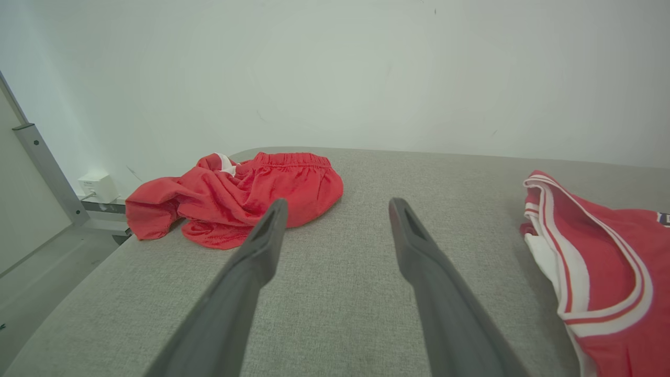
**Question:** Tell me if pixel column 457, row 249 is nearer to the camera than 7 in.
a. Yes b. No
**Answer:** b. No

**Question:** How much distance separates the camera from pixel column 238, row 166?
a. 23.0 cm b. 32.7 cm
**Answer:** b. 32.7 cm

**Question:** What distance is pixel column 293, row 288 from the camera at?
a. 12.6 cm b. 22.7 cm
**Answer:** b. 22.7 cm

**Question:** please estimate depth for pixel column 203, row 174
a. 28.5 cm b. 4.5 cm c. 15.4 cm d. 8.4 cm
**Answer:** a. 28.5 cm

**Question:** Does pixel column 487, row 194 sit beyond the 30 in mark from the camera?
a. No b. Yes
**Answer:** a. No

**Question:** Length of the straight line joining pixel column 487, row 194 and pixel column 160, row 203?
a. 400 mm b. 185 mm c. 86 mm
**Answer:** a. 400 mm

